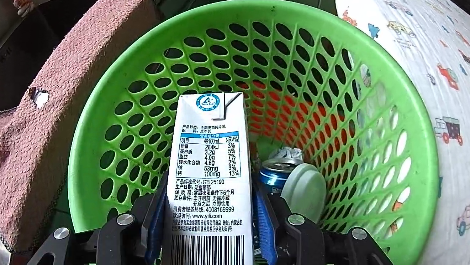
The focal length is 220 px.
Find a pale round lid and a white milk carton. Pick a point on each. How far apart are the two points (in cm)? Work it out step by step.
Pale round lid: at (304, 189), depth: about 20.9 cm
White milk carton: at (210, 177), depth: about 10.3 cm
Offset in the image plane: about 10.9 cm
Depth offset = 20.9 - 10.3 = 10.6 cm
Straight-line distance = sqrt(offset in the image plane^2 + depth offset^2) = sqrt(10.9^2 + 10.6^2) = 15.2 cm
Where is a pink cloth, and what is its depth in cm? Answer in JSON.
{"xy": [65, 120], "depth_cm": 18.9}
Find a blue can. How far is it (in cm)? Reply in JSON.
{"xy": [274, 177], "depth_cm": 23.2}
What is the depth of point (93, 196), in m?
0.124
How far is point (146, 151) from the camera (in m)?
0.212
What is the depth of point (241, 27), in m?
0.204
